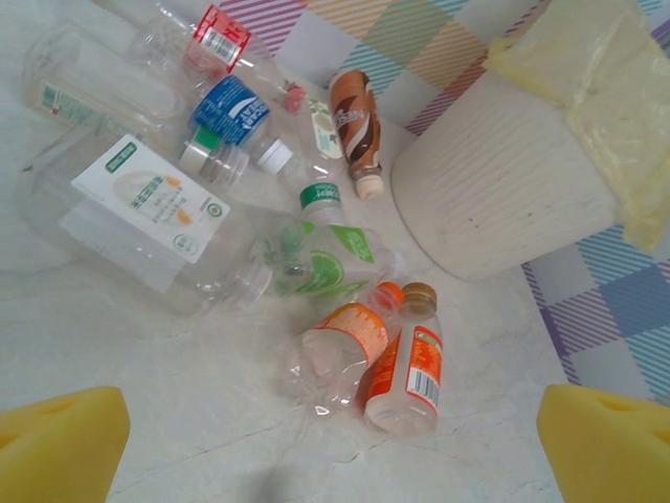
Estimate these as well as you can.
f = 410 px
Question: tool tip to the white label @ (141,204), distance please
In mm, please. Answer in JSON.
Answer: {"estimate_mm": 220}

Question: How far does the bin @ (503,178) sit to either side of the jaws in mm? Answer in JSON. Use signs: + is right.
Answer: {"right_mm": 187}

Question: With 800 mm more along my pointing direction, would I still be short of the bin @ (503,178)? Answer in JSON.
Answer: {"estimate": false}

